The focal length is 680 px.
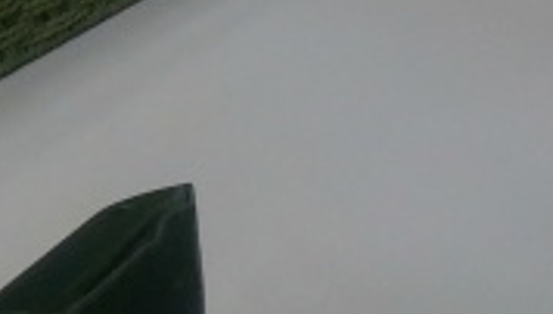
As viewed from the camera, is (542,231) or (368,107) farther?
(368,107)

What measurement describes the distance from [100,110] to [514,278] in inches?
7.72

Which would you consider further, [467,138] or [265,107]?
[265,107]

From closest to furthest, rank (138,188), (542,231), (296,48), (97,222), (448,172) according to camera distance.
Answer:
(97,222)
(542,231)
(448,172)
(138,188)
(296,48)

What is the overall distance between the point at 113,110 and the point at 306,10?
101 millimetres

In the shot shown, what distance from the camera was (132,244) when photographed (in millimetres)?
79

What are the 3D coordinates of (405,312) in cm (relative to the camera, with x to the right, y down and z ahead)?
(3.8, 4.6, 19.5)

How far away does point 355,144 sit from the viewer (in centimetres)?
25.6

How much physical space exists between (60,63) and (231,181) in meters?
0.136

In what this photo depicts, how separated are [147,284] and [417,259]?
0.465 feet

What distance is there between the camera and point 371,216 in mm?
227

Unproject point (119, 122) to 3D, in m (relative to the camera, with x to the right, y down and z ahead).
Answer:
(-0.063, -0.014, 0.303)

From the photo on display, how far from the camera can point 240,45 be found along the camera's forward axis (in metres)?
0.327

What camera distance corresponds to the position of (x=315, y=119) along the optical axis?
0.893 feet

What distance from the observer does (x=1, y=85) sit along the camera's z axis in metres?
0.347

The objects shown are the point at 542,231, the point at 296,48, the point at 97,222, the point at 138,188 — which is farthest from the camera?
the point at 296,48

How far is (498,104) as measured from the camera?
251 mm

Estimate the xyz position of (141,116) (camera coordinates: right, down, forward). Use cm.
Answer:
(-5.5, -1.7, 30.3)

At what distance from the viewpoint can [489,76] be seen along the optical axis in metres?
0.265

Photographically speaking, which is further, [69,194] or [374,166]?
[69,194]

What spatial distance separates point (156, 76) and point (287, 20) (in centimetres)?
6.6

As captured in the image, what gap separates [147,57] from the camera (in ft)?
1.108

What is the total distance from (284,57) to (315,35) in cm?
2.0
